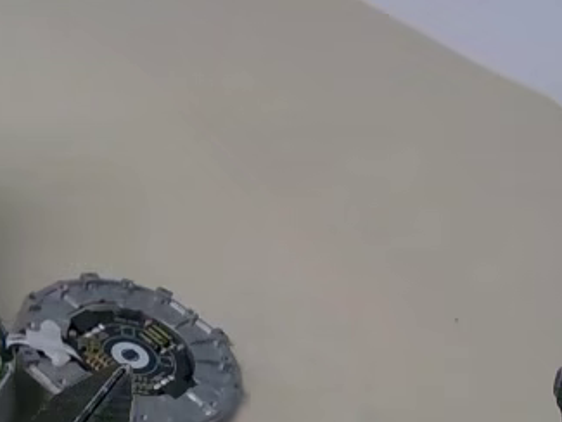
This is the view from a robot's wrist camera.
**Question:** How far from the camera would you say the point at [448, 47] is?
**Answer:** About 78.0 cm

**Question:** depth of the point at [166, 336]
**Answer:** About 27.6 cm

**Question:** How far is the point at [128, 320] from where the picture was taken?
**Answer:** About 27.8 cm

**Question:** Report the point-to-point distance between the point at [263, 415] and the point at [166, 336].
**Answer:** About 5.1 cm

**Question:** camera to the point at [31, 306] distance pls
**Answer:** About 25.4 cm

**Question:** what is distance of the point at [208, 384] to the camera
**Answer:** About 25.8 cm

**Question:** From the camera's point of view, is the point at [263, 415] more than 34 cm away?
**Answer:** No

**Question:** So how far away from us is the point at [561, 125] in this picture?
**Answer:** About 66.8 cm

